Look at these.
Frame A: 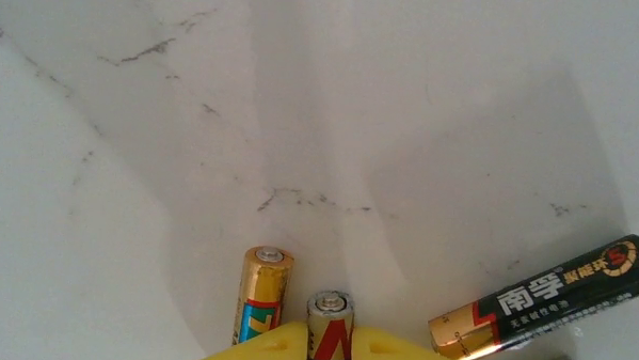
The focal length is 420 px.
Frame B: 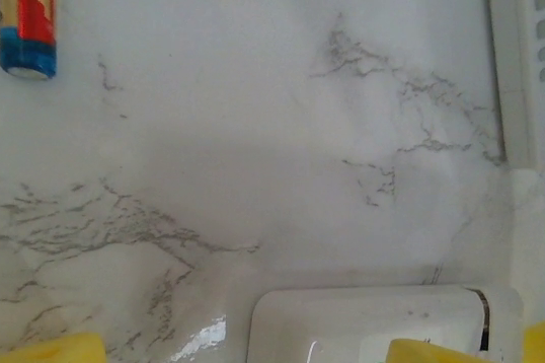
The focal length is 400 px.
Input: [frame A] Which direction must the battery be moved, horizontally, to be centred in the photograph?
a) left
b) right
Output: a)
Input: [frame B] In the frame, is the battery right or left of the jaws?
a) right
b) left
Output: b)
